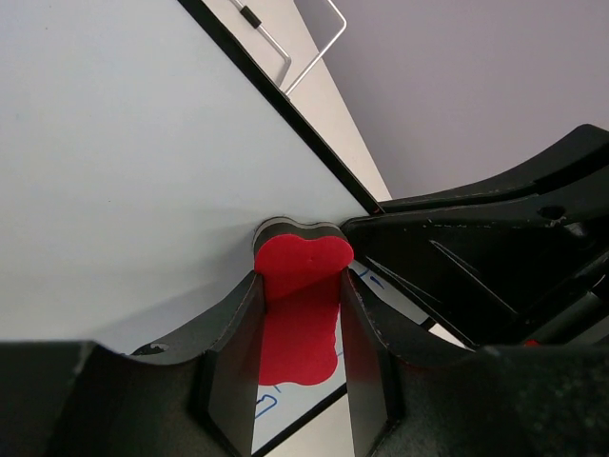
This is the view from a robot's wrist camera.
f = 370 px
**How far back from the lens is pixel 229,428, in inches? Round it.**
3 inches

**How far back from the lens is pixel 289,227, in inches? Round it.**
5 inches

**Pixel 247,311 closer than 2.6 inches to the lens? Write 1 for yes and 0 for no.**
0

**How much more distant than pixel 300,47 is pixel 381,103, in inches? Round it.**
3 inches

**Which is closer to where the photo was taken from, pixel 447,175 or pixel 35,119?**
Pixel 35,119

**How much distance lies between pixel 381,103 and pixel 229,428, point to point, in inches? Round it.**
24 inches

